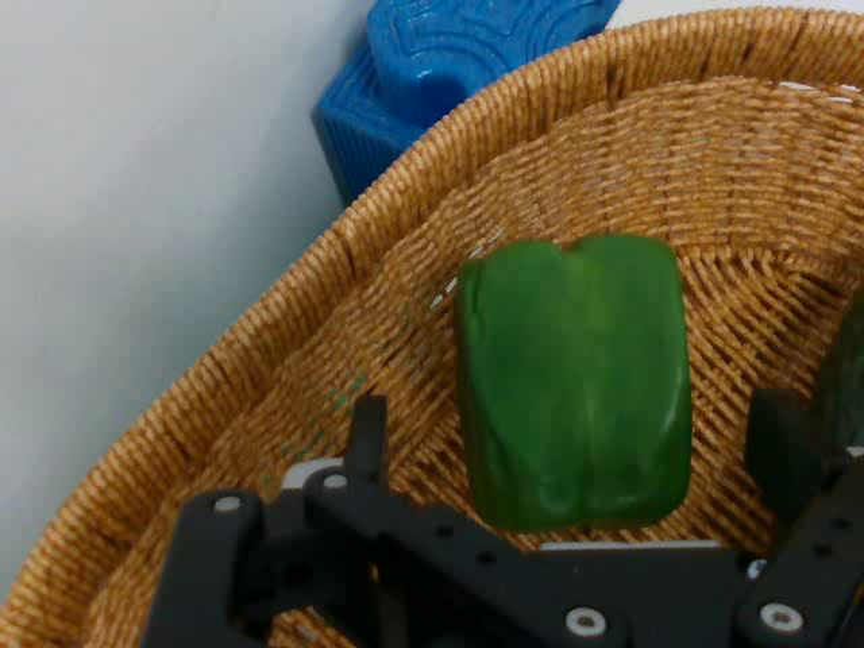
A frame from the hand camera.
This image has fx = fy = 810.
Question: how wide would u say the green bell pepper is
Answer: 6.1 cm.

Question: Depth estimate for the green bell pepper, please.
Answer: 20.7 cm.

